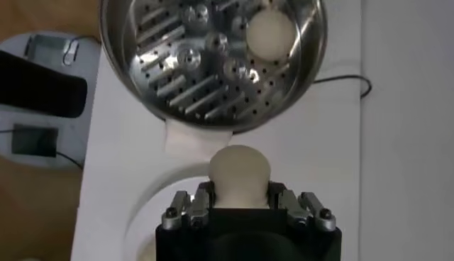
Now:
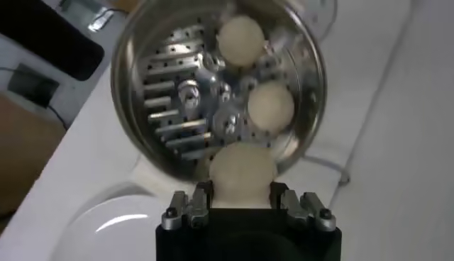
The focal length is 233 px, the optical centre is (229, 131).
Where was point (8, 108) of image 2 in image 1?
[22, 174]
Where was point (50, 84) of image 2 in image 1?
[49, 133]
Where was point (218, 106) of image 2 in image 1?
[220, 56]
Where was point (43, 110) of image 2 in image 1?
[54, 160]
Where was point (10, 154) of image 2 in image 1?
[43, 215]
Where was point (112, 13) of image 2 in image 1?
[77, 42]
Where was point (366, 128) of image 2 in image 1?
[366, 34]
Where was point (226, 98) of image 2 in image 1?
[224, 46]
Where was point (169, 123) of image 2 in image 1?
[181, 90]
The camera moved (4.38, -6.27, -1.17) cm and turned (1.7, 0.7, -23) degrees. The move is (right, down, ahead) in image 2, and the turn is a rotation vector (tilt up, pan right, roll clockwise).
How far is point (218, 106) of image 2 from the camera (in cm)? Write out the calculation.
Same point in image 1: (220, 56)
Lens distortion: small
With the camera's turn undone = (220, 56) rotated by (-1.7, -0.7, 23) degrees = (246, 65)
Shift in y = 65 - 106 = -41 px
Pixels from centre = 65 - 131 = -66 px
Depth = (focal length * move down - pixels from centre * move ahead) / shift = (233 * (-6.27) - (-66) * (-1.17)) / (-41) = (-1460.91 - 77.22) / (-41) = -1538.13 / (-41) = 37.5 cm
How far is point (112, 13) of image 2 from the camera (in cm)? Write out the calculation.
Same point in image 1: (77, 42)
Lens distortion: small
With the camera's turn undone = (77, 42) rotated by (-1.7, -0.7, 23) degrees = (121, -3)
Shift in y = -3 - 13 = -16 px
Pixels from centre = -3 - 131 = -134 px
Depth = (focal length * move down - pixels from centre * move ahead) / shift = (233 * (-6.27) - (-134) * (-1.17)) / (-16) = (-1460.91 - 156.78) / (-16) = -1617.69 / (-16) = 101.1 cm
